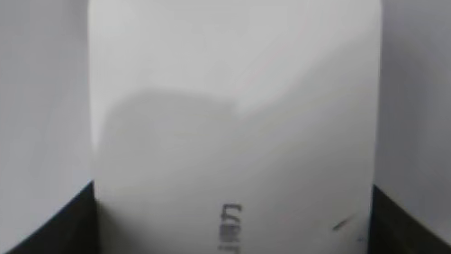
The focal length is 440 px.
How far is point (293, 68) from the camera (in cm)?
9.1
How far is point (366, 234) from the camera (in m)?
0.098
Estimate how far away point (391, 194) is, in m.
0.163
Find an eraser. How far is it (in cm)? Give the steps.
Position in the image: (231, 118)
Edge pixels: (92, 141), (375, 141)
Size in pixels = 375 - 92 = 283 px
True size ≈ 6.1 cm
Depth = focal length * true size / size in pixels = 440 * 6.1 / 283 = 9.5 cm
